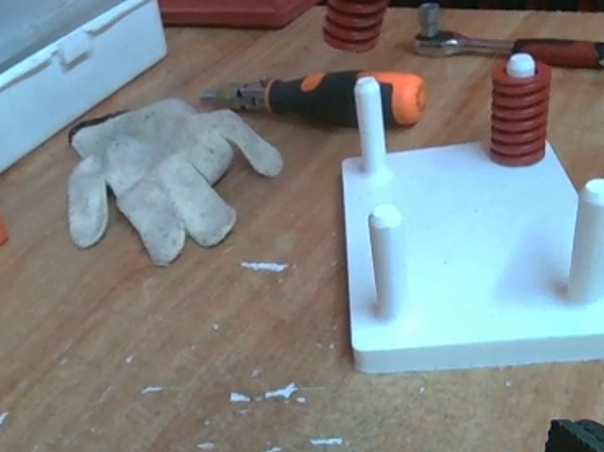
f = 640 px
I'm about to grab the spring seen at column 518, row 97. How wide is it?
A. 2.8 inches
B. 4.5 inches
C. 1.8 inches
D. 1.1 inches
D. 1.1 inches

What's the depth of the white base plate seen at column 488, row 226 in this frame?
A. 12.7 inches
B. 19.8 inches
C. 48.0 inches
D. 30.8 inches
A. 12.7 inches

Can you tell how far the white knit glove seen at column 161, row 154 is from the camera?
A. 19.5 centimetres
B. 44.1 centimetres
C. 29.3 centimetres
B. 44.1 centimetres

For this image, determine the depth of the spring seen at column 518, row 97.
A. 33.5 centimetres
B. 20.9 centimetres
A. 33.5 centimetres

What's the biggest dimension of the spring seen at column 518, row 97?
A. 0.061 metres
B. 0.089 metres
A. 0.061 metres

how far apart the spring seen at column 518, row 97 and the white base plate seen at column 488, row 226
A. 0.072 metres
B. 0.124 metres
A. 0.072 metres

